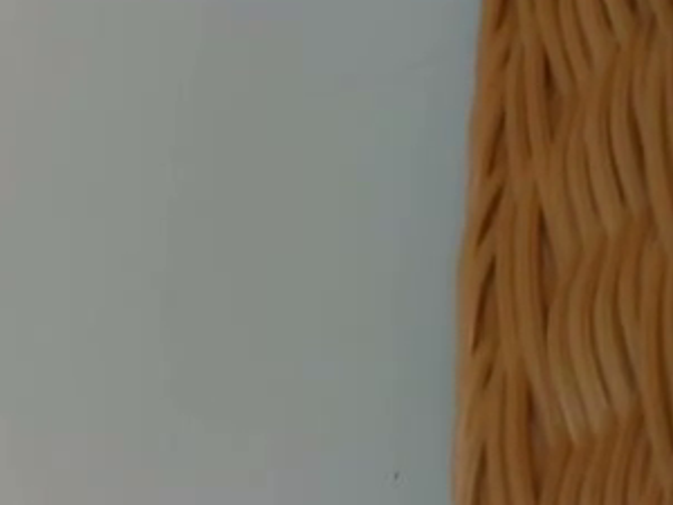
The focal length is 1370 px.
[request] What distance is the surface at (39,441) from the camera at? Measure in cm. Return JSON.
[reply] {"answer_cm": 26.0}
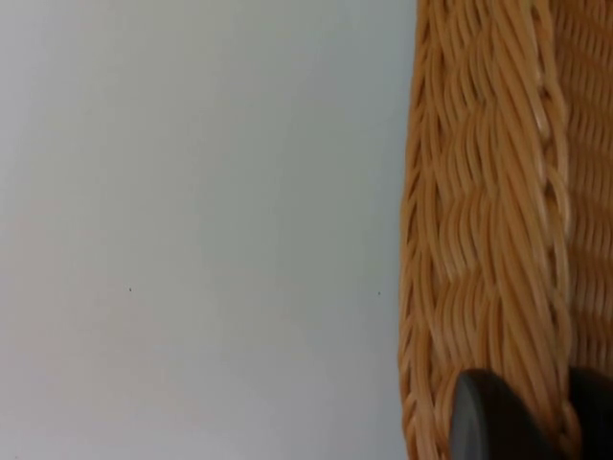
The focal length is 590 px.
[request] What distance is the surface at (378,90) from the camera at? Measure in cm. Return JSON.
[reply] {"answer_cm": 34.0}
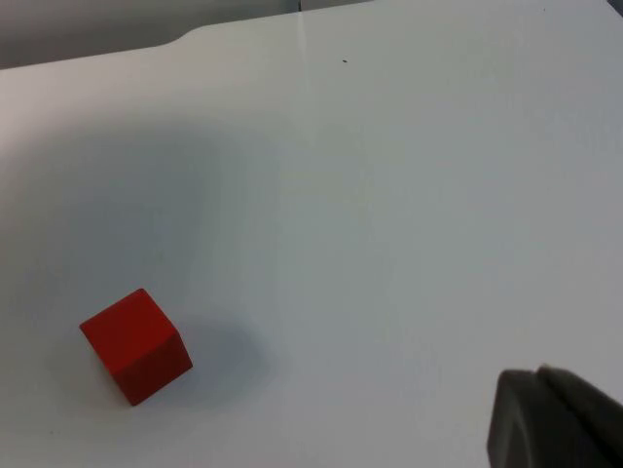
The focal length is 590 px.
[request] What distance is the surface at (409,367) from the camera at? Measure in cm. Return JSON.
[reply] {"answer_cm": 42.9}
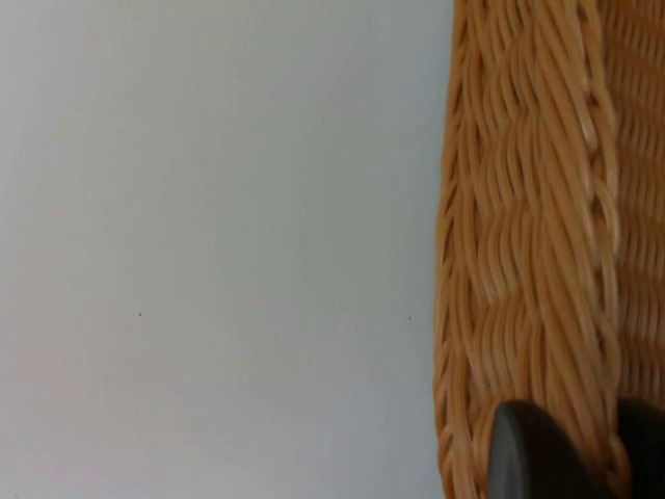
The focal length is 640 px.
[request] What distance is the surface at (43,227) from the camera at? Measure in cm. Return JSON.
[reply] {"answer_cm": 23.0}
